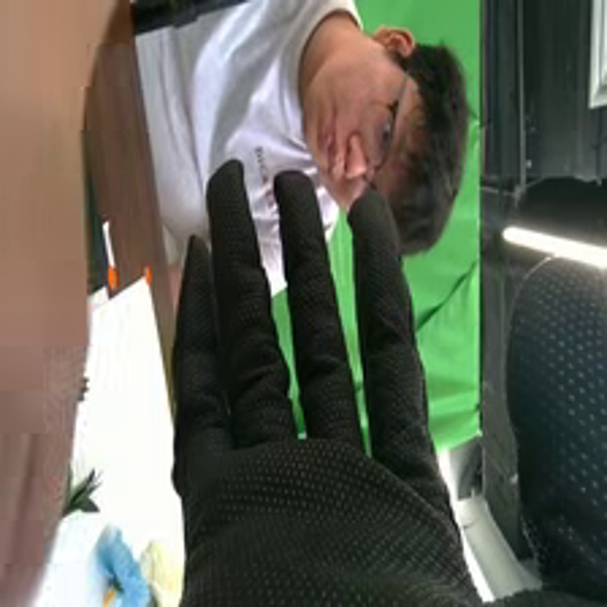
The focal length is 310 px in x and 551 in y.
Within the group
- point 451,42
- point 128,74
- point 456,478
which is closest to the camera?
point 128,74

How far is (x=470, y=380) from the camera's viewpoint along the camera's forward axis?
63.74 inches

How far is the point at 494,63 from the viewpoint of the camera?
2.542 meters

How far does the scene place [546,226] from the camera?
2.264 m

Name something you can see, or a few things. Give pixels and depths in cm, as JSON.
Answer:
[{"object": "yellow flower", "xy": [163, 575], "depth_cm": 29.6}, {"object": "blue flower", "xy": [123, 562], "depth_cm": 24.3}]

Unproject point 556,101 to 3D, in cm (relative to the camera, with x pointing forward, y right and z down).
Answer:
(226.1, 186.6, -83.8)

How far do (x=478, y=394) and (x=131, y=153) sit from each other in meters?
1.746

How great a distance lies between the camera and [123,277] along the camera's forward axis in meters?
0.309

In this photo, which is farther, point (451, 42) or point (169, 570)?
point (451, 42)

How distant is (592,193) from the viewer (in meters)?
2.108

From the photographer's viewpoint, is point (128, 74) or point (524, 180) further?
point (524, 180)

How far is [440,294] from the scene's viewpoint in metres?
1.564

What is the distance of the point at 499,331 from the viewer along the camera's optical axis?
2783 mm

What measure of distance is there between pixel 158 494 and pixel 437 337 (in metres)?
1.501

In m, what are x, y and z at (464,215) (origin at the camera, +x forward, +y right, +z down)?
(1.519, 0.789, -0.241)

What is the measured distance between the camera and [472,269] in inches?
62.10

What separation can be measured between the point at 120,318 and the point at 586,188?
2902mm

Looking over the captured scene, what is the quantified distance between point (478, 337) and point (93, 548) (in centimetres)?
173.2
